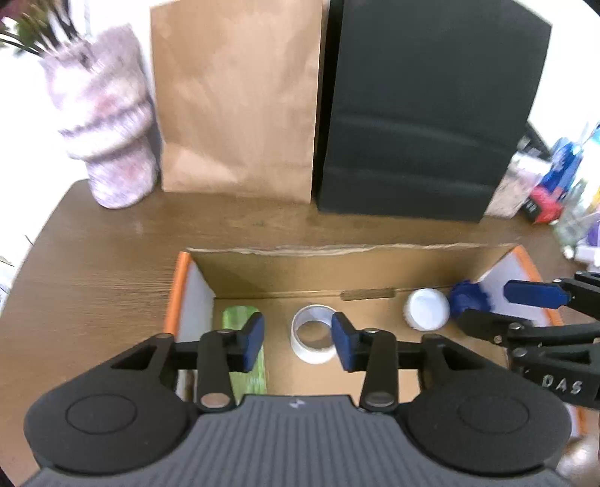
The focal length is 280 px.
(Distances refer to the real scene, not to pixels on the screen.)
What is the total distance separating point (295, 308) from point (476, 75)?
30.8 cm

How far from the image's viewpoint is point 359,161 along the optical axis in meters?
0.298

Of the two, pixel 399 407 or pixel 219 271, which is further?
pixel 219 271

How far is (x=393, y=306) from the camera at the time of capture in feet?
0.852

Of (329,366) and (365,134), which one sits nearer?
(329,366)

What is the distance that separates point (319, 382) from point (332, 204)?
0.698ft

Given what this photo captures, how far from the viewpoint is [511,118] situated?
236 millimetres

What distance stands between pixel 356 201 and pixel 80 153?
351mm

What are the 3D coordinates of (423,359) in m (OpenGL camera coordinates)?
(0.044, -0.039, -0.087)

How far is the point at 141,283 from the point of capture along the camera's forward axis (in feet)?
0.845

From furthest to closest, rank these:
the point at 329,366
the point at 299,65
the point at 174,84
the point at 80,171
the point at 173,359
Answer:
1. the point at 80,171
2. the point at 174,84
3. the point at 299,65
4. the point at 329,366
5. the point at 173,359

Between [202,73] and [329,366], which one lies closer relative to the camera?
[329,366]

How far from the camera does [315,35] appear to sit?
0.224 m

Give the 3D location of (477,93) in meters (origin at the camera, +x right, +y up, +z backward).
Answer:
(0.195, 0.170, -0.223)

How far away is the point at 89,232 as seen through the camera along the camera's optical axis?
0.973 ft

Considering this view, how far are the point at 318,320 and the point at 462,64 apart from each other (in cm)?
29.5

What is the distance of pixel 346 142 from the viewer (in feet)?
0.927

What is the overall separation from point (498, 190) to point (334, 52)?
0.308 m

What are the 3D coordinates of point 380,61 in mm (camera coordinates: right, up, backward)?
(77, 180, -214)

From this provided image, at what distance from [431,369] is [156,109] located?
1.267ft

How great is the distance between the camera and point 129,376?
61mm

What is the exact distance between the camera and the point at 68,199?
33.8 centimetres

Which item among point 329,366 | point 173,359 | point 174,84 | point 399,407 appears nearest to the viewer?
point 399,407
